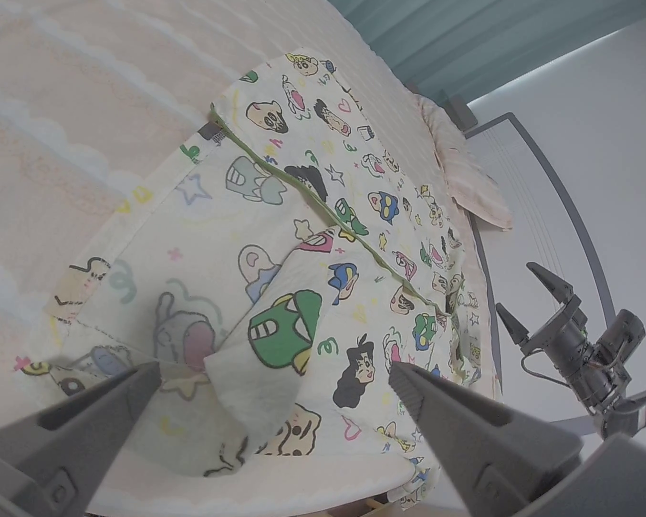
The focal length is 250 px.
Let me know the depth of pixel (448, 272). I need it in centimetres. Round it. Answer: 49cm.
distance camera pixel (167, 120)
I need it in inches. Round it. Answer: It's about 5in away.
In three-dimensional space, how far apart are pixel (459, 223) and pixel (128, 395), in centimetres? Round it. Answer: It's about 93cm.
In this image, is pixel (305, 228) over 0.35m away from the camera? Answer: no
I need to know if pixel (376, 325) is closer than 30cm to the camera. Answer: yes
